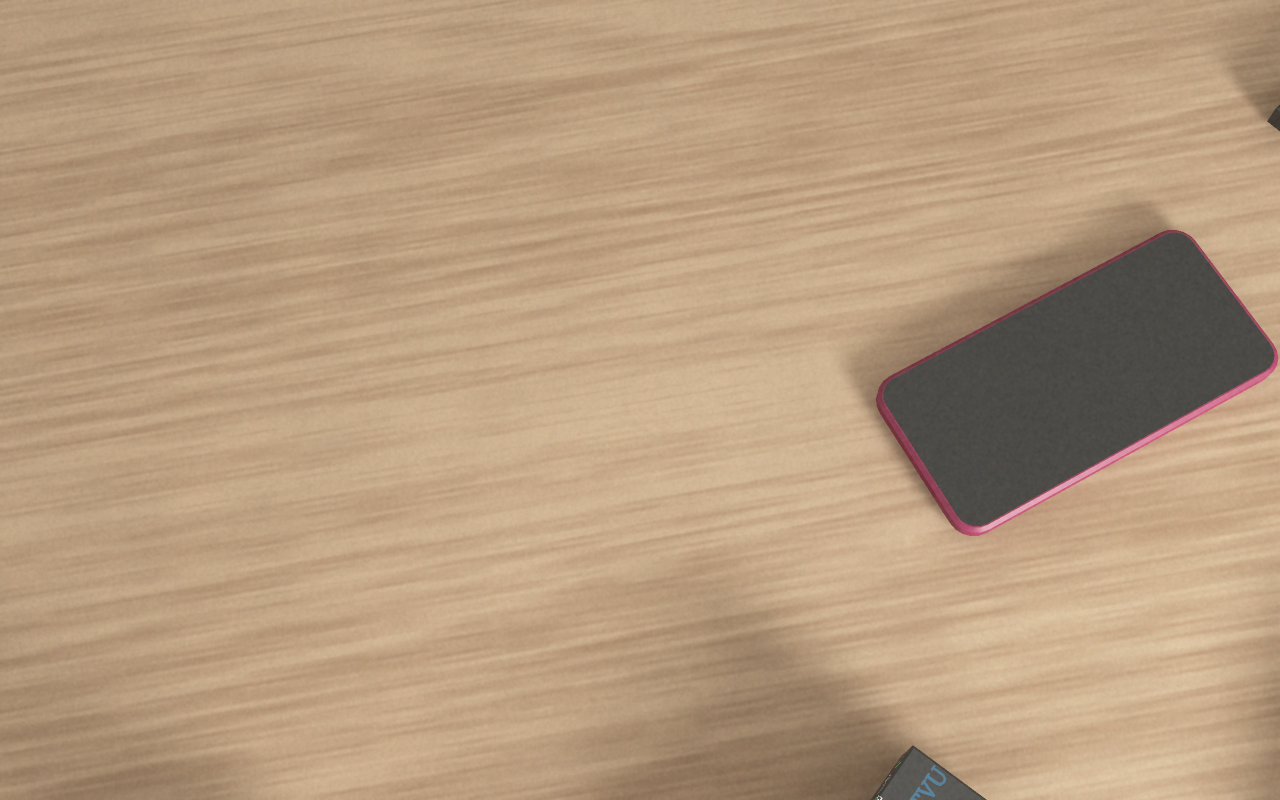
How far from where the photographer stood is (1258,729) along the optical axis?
517 millimetres

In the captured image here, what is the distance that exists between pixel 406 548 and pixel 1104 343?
276 mm

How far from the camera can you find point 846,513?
0.551 metres

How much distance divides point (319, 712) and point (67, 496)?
0.133 meters

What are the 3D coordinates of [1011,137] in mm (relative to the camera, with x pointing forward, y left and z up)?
(602, -152, 107)

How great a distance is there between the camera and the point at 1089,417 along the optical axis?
55.1cm

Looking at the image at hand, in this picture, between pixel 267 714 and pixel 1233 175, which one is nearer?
pixel 267 714

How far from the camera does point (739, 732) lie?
0.525 m

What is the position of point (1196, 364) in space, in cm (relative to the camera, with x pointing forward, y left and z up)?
(55.6, -21.0, 1.3)

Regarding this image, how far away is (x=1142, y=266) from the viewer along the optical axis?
1.872 feet

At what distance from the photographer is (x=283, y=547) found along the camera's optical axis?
0.556 meters

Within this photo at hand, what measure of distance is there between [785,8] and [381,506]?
0.271 m

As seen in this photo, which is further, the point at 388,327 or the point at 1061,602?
the point at 388,327

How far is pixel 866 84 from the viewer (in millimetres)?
614

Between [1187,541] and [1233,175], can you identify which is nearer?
[1187,541]

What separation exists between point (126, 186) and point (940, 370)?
0.341m

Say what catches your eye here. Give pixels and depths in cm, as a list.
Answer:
- phone [1074, 381]: 55.6 cm

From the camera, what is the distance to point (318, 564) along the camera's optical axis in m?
0.553
